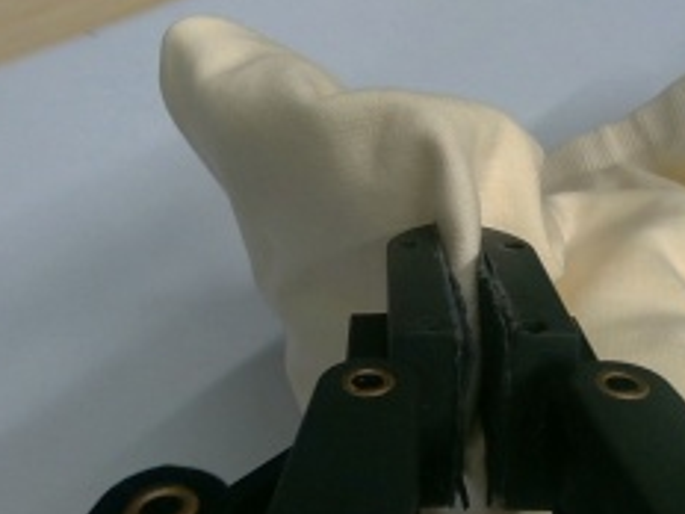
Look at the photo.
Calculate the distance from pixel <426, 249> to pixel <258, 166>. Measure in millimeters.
40 mm
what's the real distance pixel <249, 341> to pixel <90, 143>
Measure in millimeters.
104 mm
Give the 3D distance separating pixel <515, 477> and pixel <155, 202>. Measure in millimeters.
199 mm
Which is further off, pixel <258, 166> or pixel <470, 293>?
pixel <258, 166>
